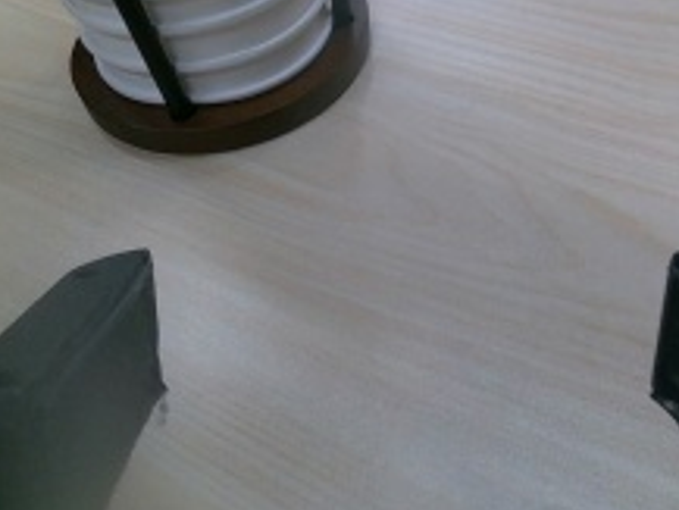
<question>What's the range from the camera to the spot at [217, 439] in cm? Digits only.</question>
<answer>16.1</answer>
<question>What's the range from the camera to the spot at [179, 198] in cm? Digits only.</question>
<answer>20.8</answer>
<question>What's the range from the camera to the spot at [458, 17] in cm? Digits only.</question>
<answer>24.3</answer>
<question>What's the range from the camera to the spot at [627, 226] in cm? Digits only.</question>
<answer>18.0</answer>
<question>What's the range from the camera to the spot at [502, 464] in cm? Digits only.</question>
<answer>14.8</answer>
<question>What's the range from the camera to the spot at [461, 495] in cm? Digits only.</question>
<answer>14.5</answer>
